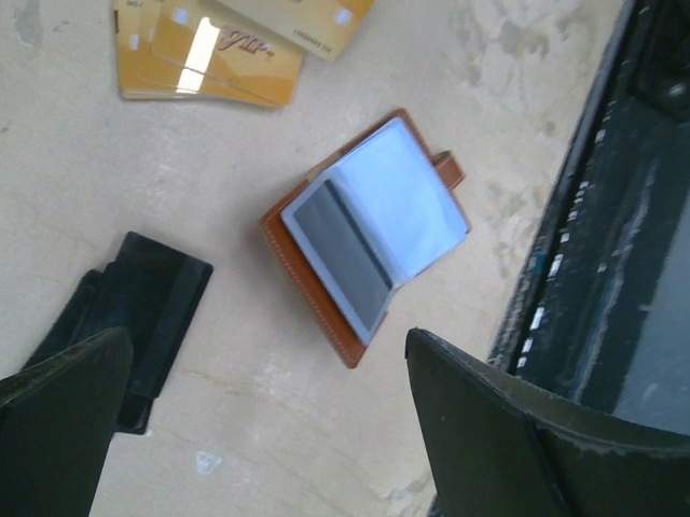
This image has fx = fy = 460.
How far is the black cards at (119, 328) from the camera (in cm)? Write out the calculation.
Actual size ≈ 6.7 cm
Opposite edges: (66, 306), (177, 353)
Size in pixels = √((177 - 66)² + (353 - 306)²) = 121 px
Distance from the camera = focal length · actual size / size in pixels = 460 · 6.7 / 121 = 25.5 cm
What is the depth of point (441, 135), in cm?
33.4
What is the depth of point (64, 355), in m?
0.113
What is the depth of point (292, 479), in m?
0.315
